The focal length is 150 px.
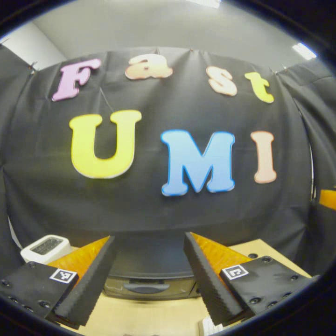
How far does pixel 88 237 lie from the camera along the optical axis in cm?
65.3

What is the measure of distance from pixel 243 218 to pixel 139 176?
626 millimetres

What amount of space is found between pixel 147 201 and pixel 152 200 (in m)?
0.022

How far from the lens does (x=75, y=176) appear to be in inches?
24.83

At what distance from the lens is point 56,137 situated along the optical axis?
61.3 centimetres

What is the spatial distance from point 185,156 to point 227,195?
0.304 meters

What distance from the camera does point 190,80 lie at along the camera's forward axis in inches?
26.15

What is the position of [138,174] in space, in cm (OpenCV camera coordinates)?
(-13.3, 3.4, 65.9)

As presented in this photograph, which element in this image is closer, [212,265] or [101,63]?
[212,265]

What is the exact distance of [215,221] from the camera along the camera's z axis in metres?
0.698

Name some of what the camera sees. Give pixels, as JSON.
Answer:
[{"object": "closed oven", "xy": [147, 275]}]

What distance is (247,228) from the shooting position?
0.717 m

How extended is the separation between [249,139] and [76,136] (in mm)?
887

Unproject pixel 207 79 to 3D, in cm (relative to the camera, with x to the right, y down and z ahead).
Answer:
(24.0, -55.1, 67.2)

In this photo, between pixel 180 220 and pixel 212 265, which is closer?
pixel 212 265

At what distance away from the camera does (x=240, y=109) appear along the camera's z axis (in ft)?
2.310

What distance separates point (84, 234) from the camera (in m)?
0.651
